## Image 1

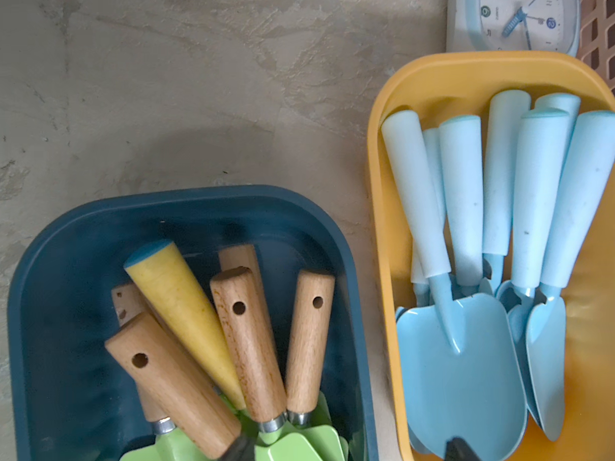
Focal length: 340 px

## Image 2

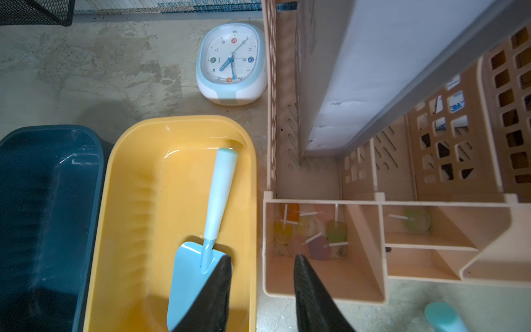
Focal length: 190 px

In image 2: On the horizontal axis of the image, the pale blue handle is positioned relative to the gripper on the left.
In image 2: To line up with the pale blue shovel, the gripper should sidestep left.
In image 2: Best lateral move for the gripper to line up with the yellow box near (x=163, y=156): left.
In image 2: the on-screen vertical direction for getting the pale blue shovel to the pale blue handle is up
